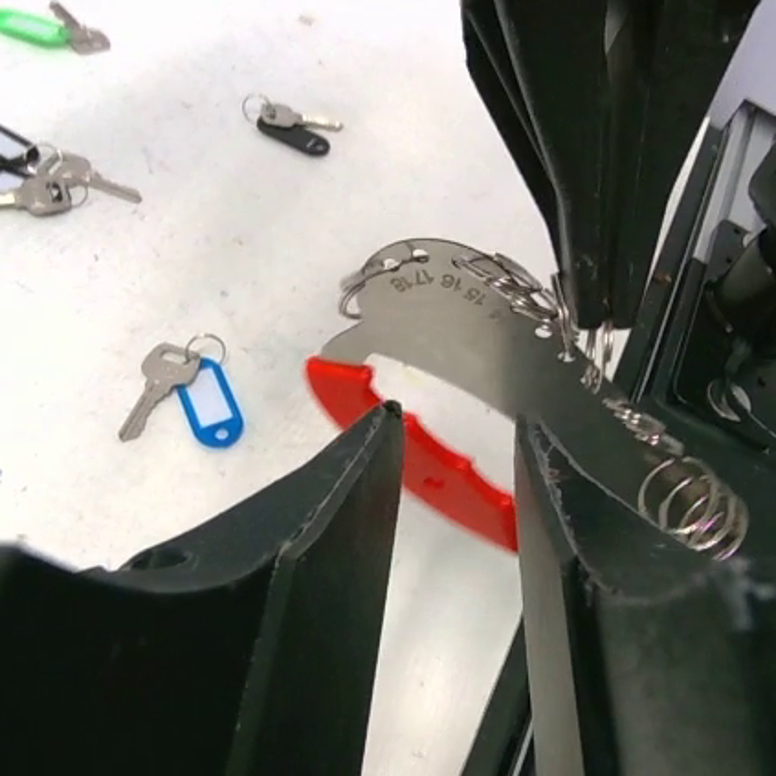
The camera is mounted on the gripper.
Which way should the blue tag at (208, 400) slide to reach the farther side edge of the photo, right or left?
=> right
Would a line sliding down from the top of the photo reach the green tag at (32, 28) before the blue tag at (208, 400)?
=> yes
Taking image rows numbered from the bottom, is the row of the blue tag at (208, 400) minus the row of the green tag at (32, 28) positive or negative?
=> negative
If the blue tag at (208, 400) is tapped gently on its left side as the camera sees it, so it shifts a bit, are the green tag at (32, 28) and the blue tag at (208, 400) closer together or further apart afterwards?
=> further apart
